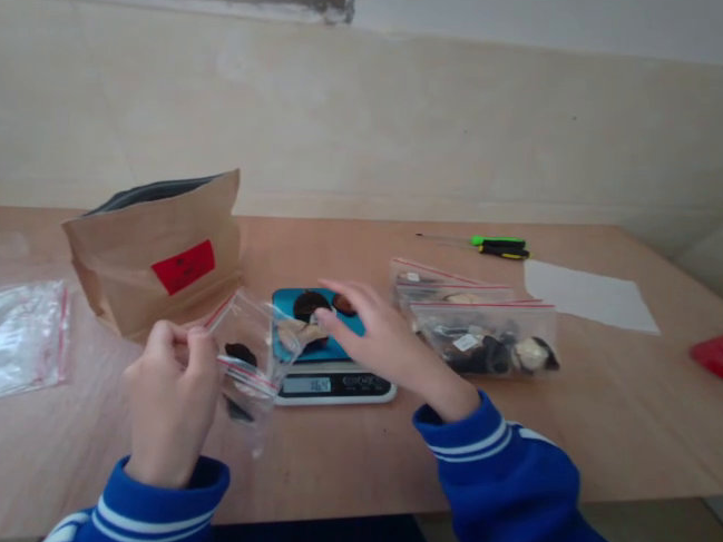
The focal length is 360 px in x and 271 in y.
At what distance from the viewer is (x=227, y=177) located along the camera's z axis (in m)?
0.334

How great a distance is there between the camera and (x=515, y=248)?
0.651 metres

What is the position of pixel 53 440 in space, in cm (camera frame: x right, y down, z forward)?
(-26.8, 19.6, 30.2)

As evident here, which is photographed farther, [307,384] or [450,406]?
[307,384]

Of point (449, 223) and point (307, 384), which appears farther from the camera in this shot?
point (449, 223)

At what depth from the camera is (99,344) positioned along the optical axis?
0.382m

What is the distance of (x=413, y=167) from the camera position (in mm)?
572

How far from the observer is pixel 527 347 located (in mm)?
421

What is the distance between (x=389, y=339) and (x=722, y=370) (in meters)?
0.451

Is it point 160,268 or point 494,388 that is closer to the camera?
point 160,268

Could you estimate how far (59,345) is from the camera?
0.362 meters

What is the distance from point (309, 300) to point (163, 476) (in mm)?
260

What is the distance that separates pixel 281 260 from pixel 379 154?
0.267 m

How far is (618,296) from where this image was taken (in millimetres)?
594

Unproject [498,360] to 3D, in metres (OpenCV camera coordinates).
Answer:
(0.143, 0.124, 0.413)

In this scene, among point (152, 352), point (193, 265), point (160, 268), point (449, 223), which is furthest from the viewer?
point (449, 223)

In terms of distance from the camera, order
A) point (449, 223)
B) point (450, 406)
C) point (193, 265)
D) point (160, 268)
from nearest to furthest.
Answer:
point (450, 406), point (160, 268), point (193, 265), point (449, 223)

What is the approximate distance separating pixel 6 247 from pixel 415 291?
0.573 metres

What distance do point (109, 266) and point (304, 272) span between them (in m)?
0.259

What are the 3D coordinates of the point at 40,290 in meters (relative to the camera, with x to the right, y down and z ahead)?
(-0.388, 0.033, 0.395)

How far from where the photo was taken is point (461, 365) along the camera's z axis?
1.343 feet

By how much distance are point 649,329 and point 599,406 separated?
0.192m

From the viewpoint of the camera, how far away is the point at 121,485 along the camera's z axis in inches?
8.23
